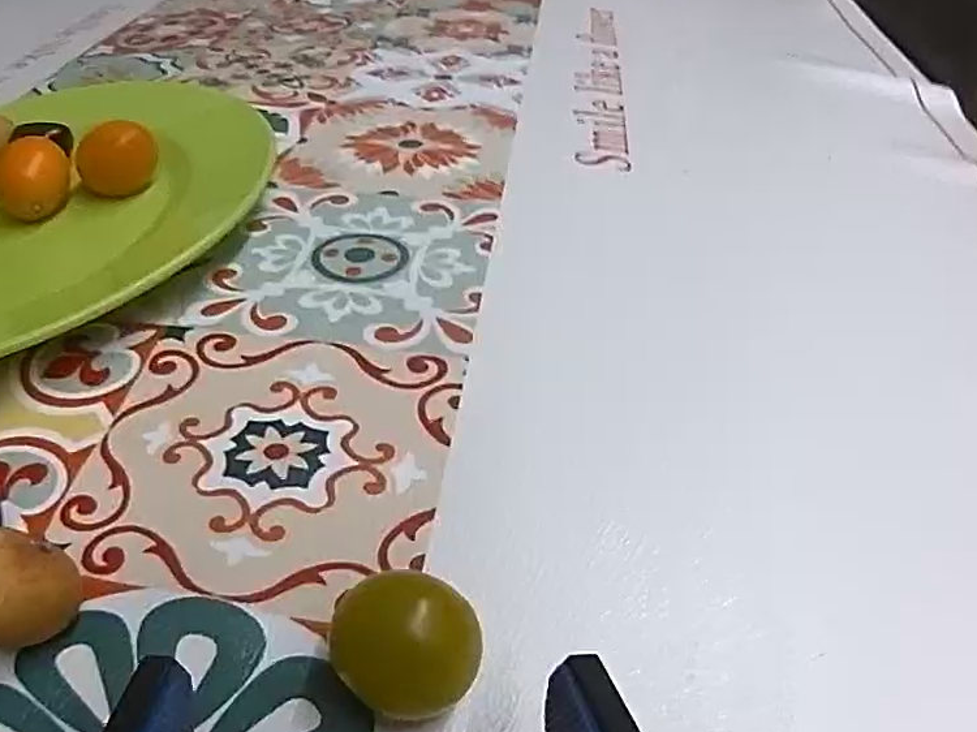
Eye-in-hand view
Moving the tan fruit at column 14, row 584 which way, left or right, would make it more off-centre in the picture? left
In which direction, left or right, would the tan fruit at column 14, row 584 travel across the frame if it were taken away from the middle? left
